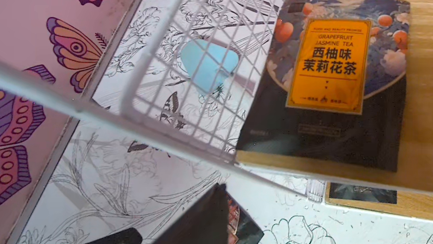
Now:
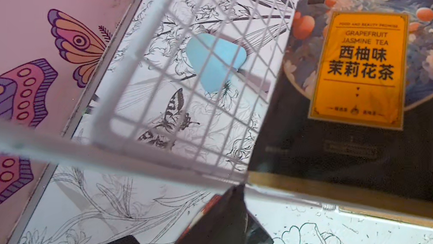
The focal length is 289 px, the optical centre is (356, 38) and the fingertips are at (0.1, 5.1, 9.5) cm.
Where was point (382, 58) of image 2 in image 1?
[347, 57]
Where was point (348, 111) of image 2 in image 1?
[319, 100]
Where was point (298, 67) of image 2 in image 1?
[278, 65]
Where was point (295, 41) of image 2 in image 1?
[277, 44]
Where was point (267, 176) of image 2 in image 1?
[252, 154]
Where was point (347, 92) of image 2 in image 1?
[318, 85]
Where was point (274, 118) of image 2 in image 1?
[258, 108]
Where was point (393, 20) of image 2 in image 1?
[358, 26]
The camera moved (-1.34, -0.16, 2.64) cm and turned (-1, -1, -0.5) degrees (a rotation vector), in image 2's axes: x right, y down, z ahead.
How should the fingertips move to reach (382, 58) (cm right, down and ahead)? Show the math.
Match in image 1: (347, 57)
Lens distortion: small
Without the rotation = (347, 57) rotated by (1, 1, 0.5) degrees = (352, 52)
Parallax in x = 352 − 382 = -30 px
Pixels from centre = 352 − 356 = -4 px
Depth = (focal length × move right − pixels from centre × move ahead) / parallax = (289 × (-1.34) − (-4) × 2.64) / (-30) = (-387.26 − (-10.56)) / (-30) = -376.7 / (-30) = 12.6 cm
Right of the camera = (x − centre x) × depth / focal length = (382 − 356) × 12.6 / 289 = 1.1 cm
Down from the camera = (y − centre y) × depth / focal length = (58 − 38) × 12.6 / 289 = 0.9 cm
From the fingertips = (right, down, depth) − fingertips = (1.1, 0.9, 12.6) − (0.1, 5.1, 9.5) = (1.0, -4.2, 3.1) cm
Between the fingers? no
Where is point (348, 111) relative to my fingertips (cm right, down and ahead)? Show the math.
Match in image 1: (319, 100)
Lens distortion: small
Without the rotation = (319, 100) rotated by (1, 1, 0.5) degrees = (324, 94)
Parallax in x = 324 − 348 = -24 px
Pixels from centre = 324 − 356 = -32 px
Depth = (focal length × move right − pixels from centre × move ahead) / parallax = (289 × (-1.34) − (-32) × 2.64) / (-24) = (-387.26 − (-84.48)) / (-24) = -302.78 / (-24) = 12.6 cm
Right of the camera ≈ -0.3 cm
Down from the camera ≈ 3.0 cm
From the fingertips = (right, down, depth) − fingertips = (-0.3, 3.0, 12.6) − (0.1, 5.1, 9.5) = (-0.4, -2.1, 3.1) cm
Between the fingers? no
